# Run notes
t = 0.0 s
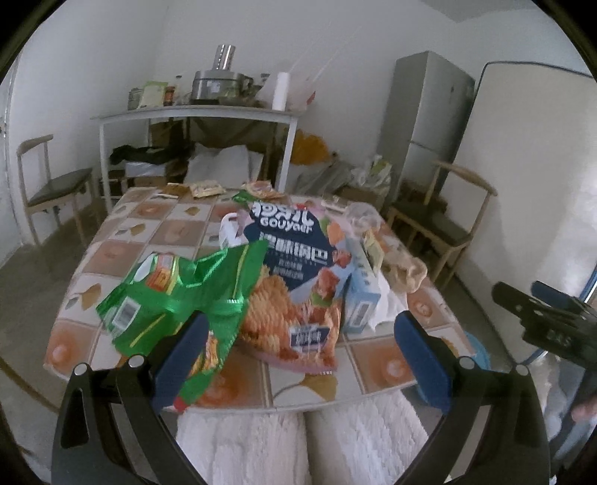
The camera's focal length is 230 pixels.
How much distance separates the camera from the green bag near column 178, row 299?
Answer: approx. 246 mm
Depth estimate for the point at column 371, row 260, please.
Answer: approx. 276 mm
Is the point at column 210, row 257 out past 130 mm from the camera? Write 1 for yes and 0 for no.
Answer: 1
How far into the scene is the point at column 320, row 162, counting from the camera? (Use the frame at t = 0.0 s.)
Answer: approx. 1813 mm
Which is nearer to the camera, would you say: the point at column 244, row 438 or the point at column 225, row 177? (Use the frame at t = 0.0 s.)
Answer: the point at column 244, row 438
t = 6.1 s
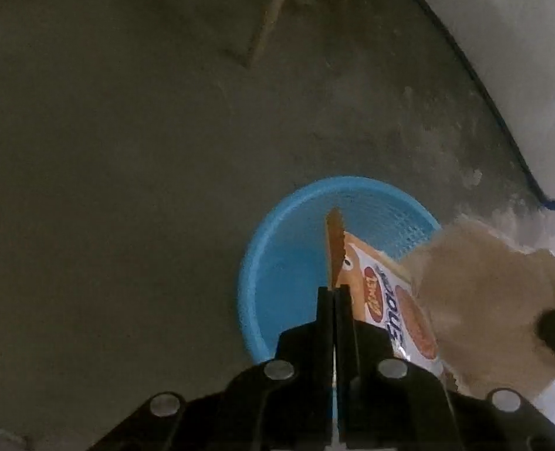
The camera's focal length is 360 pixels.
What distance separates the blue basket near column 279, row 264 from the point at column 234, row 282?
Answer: approx. 80 mm
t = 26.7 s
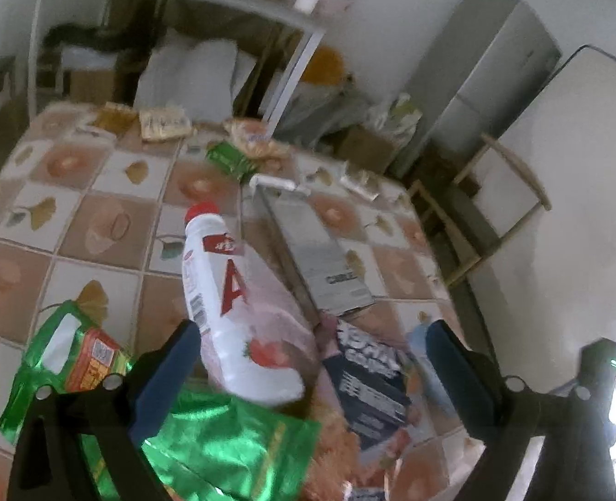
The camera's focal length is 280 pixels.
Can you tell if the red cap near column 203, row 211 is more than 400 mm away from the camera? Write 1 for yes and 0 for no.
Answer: 0
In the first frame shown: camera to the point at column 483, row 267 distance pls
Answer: approx. 1117 mm
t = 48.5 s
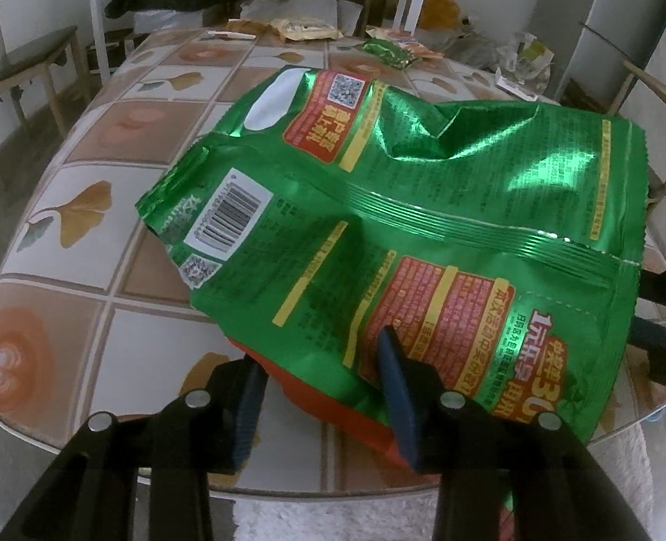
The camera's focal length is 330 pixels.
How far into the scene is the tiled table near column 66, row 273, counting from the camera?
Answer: approx. 124 mm
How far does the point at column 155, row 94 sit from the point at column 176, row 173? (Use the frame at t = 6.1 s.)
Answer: approx. 149 mm
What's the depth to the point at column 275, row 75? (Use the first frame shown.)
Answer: approx. 832 mm
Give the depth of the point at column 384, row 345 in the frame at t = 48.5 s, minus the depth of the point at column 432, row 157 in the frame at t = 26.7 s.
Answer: -1223 mm
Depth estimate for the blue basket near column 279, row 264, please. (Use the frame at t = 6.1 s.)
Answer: approx. 487 mm
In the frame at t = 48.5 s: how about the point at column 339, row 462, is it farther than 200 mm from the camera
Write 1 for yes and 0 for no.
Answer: 0
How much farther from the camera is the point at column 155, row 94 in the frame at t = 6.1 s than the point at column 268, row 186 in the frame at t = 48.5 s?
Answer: 420 mm
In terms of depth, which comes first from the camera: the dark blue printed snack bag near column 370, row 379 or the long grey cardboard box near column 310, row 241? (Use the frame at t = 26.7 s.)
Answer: the dark blue printed snack bag
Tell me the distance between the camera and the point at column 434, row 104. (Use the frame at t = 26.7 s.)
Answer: approx. 1508 mm
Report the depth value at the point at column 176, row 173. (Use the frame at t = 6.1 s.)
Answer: approx. 538 mm
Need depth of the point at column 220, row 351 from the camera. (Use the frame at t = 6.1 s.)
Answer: approx. 490 mm
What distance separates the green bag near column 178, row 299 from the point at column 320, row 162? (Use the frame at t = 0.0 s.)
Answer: approx. 1789 mm
